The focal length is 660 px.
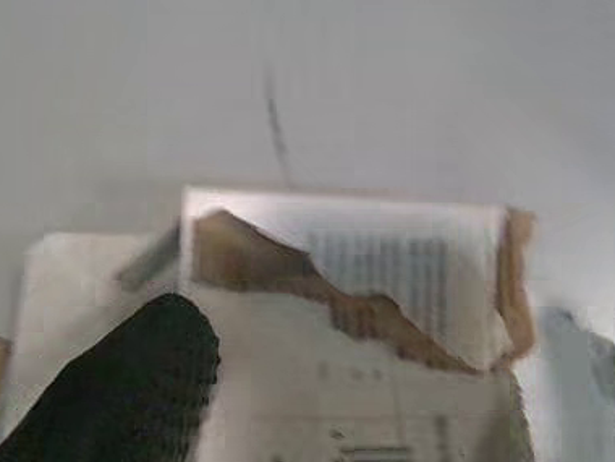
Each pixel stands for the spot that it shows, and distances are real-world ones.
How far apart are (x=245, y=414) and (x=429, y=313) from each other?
1.56 inches

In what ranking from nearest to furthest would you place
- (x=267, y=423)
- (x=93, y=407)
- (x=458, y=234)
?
(x=93, y=407), (x=267, y=423), (x=458, y=234)

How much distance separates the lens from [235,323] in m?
0.116

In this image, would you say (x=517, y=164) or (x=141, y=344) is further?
(x=517, y=164)

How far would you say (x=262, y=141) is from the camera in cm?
18.8

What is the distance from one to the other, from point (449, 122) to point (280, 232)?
8.4cm

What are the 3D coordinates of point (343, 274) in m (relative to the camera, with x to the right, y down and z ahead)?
(0.007, 0.009, 0.127)

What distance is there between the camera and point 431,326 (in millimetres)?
121

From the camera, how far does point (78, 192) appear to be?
17.5 centimetres

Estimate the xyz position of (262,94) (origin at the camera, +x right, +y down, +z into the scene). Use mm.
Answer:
(-12, -39, 196)

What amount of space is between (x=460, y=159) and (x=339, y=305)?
3.33 inches

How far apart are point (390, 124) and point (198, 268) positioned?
0.305 feet

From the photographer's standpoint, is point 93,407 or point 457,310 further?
point 457,310

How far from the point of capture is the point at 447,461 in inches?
4.26

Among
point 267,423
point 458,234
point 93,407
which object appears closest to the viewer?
point 93,407

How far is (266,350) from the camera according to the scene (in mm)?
114

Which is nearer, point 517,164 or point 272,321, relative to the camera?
point 272,321

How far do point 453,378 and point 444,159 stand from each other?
0.284ft

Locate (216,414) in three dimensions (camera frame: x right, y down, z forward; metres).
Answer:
(-0.015, 0.030, 0.107)

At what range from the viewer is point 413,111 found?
7.75 inches

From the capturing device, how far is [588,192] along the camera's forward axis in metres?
0.185

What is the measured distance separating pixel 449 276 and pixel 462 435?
0.115ft

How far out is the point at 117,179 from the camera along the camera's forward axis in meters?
0.178
